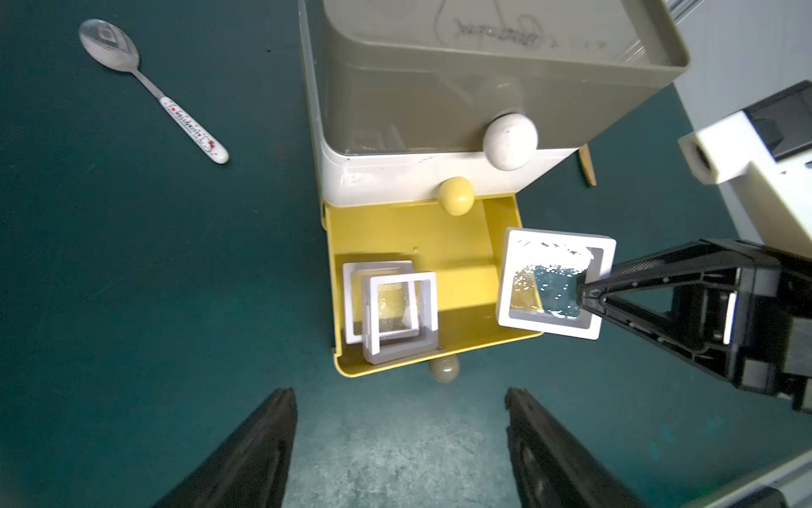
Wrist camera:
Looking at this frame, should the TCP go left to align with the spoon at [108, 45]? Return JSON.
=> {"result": true}
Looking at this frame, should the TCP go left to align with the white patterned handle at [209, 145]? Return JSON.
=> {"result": true}
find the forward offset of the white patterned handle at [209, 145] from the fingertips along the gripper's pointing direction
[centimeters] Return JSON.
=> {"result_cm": 23}
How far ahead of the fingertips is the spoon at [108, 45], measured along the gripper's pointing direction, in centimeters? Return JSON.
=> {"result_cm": 26}
